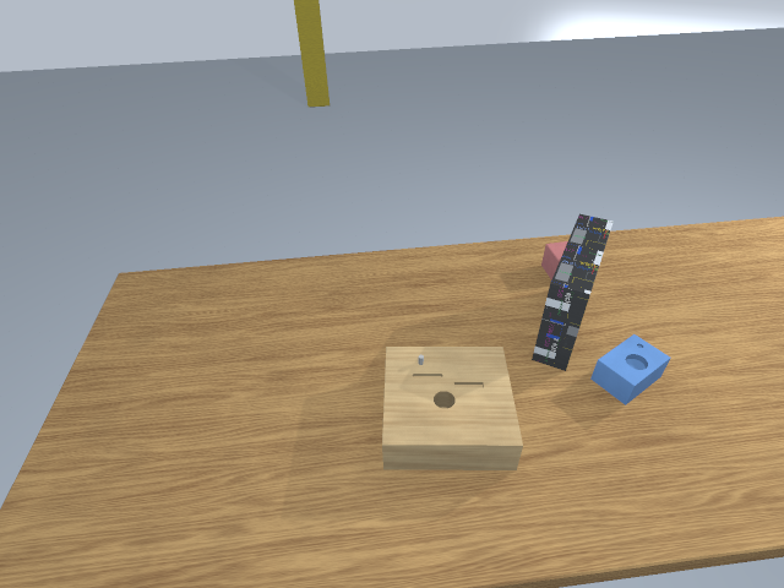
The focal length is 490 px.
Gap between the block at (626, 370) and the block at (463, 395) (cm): 11.9 centimeters
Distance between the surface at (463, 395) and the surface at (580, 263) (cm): 22.0 centimeters
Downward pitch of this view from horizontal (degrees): 41°
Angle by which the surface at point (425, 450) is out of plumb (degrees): 2°
